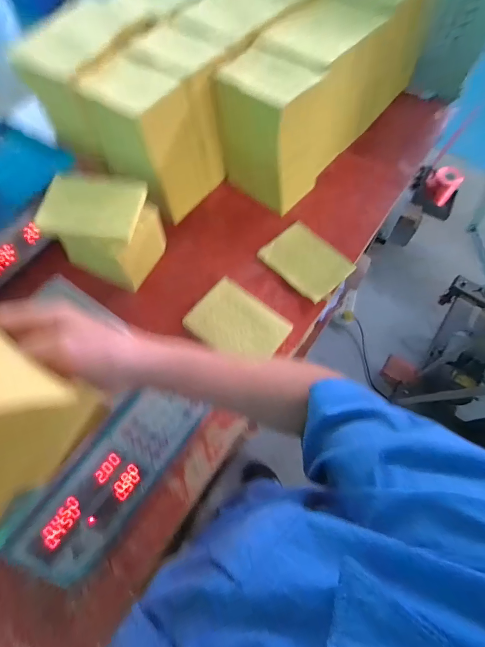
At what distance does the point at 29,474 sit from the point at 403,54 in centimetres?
103.1

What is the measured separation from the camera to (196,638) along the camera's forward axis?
0.223 metres

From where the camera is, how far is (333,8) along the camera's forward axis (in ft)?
2.002

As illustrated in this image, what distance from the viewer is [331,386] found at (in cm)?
33.3

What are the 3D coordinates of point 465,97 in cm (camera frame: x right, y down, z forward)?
(90.8, -92.0, 130.6)

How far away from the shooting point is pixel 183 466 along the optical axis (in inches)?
19.27

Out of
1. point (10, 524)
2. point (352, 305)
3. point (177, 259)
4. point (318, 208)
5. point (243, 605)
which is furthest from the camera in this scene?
point (352, 305)

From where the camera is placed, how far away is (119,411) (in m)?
0.445

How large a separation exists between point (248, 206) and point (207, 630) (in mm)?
653

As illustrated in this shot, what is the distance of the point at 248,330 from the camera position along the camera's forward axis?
567 millimetres

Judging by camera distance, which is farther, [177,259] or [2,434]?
[177,259]

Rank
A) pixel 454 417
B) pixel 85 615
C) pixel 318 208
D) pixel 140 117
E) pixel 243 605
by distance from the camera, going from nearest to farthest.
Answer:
pixel 243 605, pixel 85 615, pixel 140 117, pixel 318 208, pixel 454 417

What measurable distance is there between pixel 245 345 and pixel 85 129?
1.651 feet

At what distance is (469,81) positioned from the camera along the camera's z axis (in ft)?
4.155

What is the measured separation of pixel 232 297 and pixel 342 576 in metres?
0.450

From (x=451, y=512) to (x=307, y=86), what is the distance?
60.1cm

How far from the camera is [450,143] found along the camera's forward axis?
1498 millimetres

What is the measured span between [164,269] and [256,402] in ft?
1.293

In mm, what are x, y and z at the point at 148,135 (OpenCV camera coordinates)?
(-158, -313, 535)

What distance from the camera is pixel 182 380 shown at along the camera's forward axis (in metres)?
0.298

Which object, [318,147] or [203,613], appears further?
[318,147]

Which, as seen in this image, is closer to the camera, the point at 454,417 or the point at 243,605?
the point at 243,605

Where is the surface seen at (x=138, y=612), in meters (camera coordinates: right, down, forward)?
(-0.087, 0.240, 0.266)
